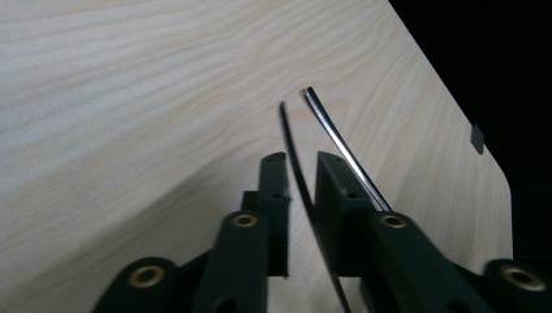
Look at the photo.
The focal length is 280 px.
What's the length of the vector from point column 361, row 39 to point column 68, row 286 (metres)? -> 0.263 m
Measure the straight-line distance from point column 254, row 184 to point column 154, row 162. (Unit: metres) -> 0.045 m
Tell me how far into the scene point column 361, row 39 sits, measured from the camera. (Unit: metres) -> 0.254 m
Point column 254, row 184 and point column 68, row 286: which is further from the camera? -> point column 254, row 184
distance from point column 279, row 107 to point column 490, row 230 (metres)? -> 0.256 m
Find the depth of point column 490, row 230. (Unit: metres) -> 0.273 m
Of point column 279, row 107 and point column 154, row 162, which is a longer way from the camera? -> point column 279, row 107
